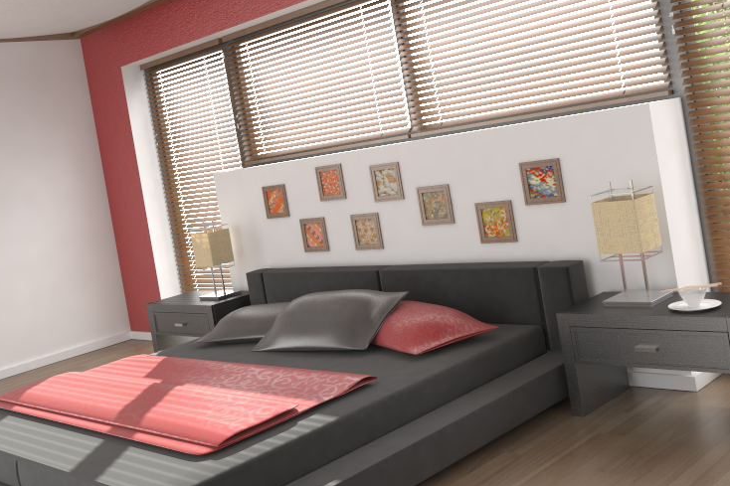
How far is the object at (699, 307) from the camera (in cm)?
328.6
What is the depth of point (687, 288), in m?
3.272
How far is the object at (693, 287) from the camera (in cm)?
328.4
